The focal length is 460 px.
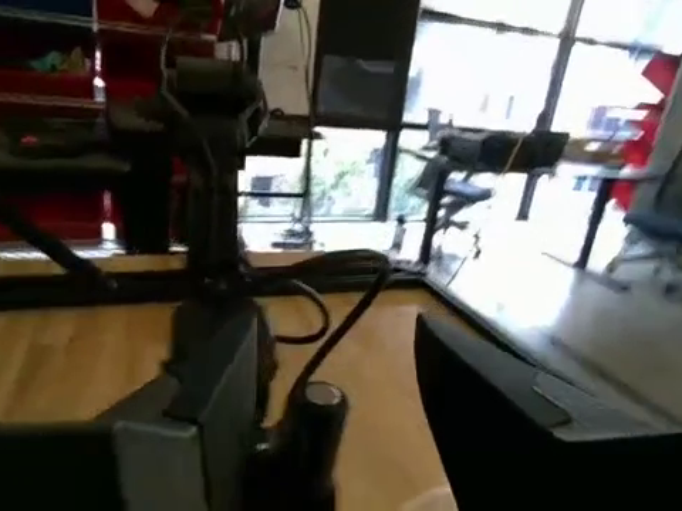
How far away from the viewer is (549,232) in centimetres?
389.0

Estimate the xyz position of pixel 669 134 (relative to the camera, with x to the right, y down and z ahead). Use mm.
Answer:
(2487, -922, 3688)

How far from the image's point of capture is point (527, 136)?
8.535ft

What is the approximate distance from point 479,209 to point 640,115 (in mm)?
1572

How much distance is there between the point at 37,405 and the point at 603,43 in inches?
178.01

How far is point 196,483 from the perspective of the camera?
2.35 inches

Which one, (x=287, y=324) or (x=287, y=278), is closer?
(x=287, y=324)

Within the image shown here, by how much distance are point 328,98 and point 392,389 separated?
3.062 metres

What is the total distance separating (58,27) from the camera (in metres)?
1.798

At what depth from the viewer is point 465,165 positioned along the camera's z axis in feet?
8.483

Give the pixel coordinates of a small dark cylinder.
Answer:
(314, 415)

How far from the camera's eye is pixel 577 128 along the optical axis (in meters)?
4.020

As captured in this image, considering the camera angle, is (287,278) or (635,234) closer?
(287,278)

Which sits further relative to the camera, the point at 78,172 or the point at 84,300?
the point at 78,172

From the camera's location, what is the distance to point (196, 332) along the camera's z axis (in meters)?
0.250

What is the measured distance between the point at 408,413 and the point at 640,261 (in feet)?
12.297

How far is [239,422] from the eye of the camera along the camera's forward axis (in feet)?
0.272

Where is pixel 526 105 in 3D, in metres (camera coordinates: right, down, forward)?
(1.511, -1.230, 3.900)
